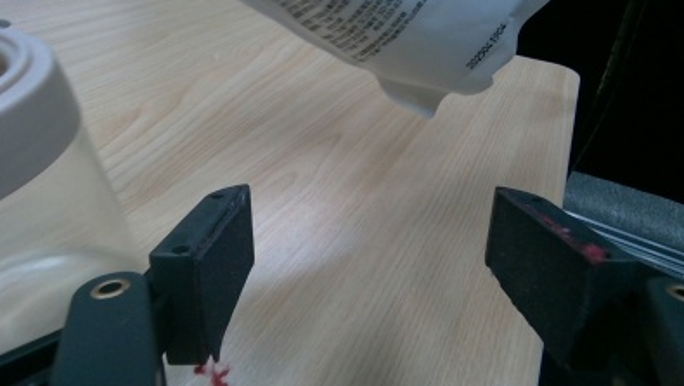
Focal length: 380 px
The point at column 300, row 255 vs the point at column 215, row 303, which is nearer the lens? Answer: point at column 215, row 303
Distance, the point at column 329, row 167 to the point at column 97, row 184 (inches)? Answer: 4.8
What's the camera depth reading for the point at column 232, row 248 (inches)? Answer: 3.4
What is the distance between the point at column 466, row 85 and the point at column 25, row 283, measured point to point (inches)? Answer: 7.6
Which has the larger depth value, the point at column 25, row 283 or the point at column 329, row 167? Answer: point at column 329, row 167
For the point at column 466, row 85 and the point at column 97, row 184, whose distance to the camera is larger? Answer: point at column 97, row 184
